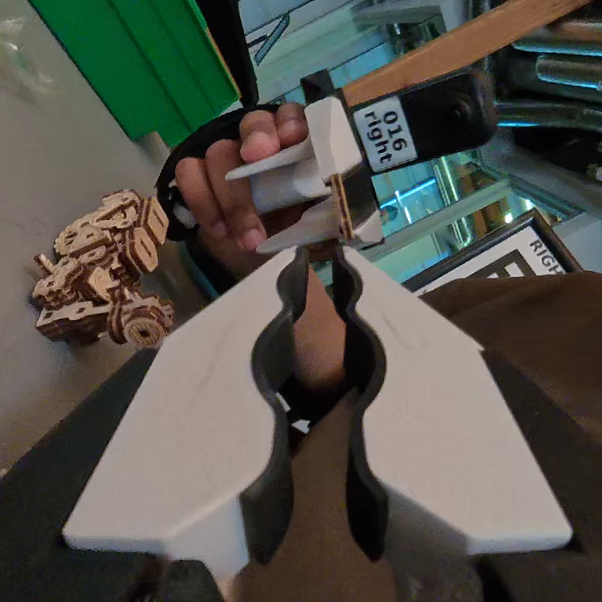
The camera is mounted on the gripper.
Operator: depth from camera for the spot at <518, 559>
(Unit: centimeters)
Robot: 6.1 cm
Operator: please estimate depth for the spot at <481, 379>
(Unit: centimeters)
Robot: 8.7 cm
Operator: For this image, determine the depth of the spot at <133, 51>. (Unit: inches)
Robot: 16.1 in
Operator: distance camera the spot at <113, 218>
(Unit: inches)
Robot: 9.7 in
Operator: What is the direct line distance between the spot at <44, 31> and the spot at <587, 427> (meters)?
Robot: 0.450 m
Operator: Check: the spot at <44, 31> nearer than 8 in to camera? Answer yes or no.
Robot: no
